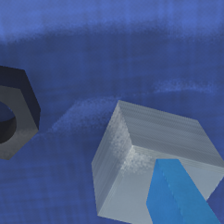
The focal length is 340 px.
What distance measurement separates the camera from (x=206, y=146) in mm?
132

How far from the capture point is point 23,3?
0.12 metres

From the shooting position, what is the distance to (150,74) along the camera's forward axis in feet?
0.45

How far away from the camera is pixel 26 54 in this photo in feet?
0.42

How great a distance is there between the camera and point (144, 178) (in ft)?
0.39

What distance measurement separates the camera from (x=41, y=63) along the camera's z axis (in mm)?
130

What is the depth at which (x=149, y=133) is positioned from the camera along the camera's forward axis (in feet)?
0.41
